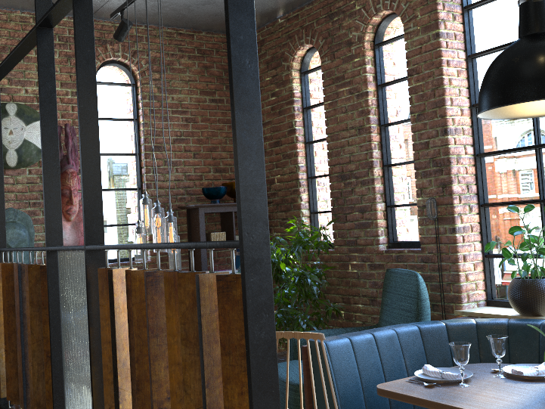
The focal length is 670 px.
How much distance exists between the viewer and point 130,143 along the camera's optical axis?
584 cm

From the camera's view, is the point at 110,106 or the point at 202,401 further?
the point at 110,106

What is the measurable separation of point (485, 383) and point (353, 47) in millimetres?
2915

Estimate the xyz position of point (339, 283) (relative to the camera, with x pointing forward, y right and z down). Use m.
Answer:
(5.47, 0.54, 0.64)

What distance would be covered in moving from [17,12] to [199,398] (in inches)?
191

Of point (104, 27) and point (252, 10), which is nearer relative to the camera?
point (252, 10)

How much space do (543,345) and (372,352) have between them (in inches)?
36.9

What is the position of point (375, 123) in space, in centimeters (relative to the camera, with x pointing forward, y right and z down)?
(515, 78, -62)

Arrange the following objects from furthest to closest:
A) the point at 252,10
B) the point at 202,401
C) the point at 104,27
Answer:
the point at 104,27 → the point at 202,401 → the point at 252,10

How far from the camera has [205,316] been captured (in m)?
1.13

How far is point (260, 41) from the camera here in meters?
6.27

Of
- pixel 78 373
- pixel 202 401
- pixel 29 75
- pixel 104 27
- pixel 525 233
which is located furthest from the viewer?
pixel 104 27

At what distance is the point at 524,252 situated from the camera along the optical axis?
403 centimetres

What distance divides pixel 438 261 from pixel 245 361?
12.2 ft

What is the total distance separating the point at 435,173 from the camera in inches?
182

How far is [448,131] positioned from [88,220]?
337 cm

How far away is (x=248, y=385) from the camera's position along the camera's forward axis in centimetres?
103

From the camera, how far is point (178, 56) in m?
6.03

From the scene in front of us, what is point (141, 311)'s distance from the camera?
1.37 m

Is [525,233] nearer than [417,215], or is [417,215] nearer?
[525,233]

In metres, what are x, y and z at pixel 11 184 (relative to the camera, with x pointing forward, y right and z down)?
(5.10, -2.05, -0.16)

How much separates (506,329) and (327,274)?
1631mm

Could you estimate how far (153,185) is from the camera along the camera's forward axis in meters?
5.81
